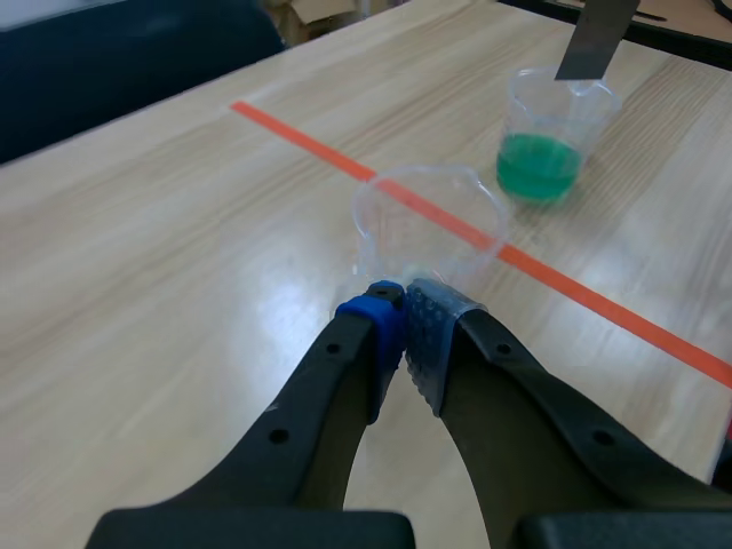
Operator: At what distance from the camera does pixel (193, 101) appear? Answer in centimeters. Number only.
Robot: 50.5
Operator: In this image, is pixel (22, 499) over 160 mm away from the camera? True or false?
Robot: True.
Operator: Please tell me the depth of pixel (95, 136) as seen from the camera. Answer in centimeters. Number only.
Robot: 45.0
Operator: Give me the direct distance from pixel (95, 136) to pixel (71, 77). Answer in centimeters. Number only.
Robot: 8.1
